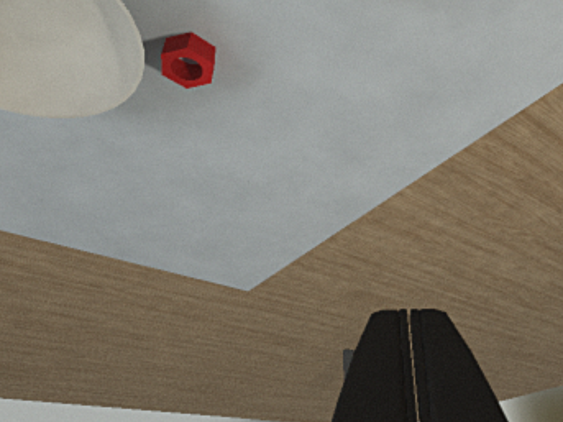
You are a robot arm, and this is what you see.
Quick sanity check: the nut near (183, 68) more than 100 cm out from the camera?
no
Do you think pixel (306, 265) or pixel (17, 199) is closer to the camera?
pixel (17, 199)
Along the viewing direction, how far away is pixel (235, 102)?
45.5 cm
Please tell me whether pixel (274, 84) or pixel (273, 9) is farther from the camera.
pixel (274, 84)
Camera distance of pixel (532, 192)?
168.5 cm
